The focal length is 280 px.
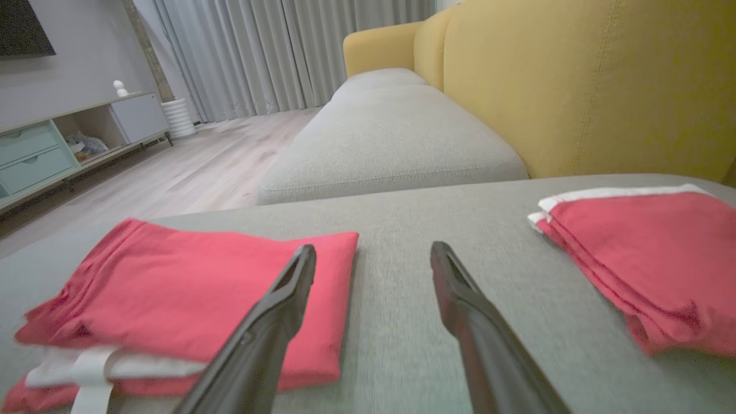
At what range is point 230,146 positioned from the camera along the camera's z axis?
2.327m

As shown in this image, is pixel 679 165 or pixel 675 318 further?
pixel 679 165

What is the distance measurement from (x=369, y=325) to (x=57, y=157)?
8.118ft

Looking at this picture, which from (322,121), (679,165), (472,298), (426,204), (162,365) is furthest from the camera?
(322,121)

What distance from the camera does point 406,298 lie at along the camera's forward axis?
206 mm

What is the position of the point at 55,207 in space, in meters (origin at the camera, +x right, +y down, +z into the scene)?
(-1.949, -0.140, 1.675)

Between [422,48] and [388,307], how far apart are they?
2.064 meters

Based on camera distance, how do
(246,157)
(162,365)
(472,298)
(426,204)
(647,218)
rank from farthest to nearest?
(246,157)
(426,204)
(647,218)
(162,365)
(472,298)

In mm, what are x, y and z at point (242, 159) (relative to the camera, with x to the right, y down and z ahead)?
(-872, -486, 1953)

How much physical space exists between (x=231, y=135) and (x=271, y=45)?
124.4 cm

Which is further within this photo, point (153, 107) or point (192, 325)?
point (153, 107)

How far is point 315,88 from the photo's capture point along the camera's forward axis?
333.9cm

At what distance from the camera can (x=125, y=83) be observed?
8.180ft

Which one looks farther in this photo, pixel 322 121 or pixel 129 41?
pixel 129 41

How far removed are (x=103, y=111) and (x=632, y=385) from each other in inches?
117.90

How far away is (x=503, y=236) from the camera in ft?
0.836

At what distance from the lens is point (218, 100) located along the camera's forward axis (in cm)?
340.3

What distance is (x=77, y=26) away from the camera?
2.080 meters

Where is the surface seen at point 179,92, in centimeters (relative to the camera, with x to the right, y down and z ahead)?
(-215.8, -156.8, 316.7)

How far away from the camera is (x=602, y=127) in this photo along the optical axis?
1.388ft

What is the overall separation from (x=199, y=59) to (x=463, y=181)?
386.2 centimetres

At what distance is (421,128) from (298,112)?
297.8 centimetres

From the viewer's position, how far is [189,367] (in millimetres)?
163
